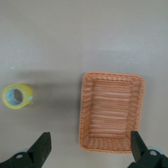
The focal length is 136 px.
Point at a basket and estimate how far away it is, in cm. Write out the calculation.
Pixel: (111, 74)
Edges: (107, 152), (114, 73)
Size in the image = √((114 − 107)² + (152 − 73)²) = 79 px
Actual size ≈ 33.0 cm
Distance = focal length × actual size ÷ size in the image = 136 × 33.0 ÷ 79 = 56.8 cm
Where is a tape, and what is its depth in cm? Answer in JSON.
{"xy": [17, 96], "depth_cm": 61.5}
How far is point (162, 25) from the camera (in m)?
0.558
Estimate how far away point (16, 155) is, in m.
0.102
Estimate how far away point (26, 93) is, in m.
0.575
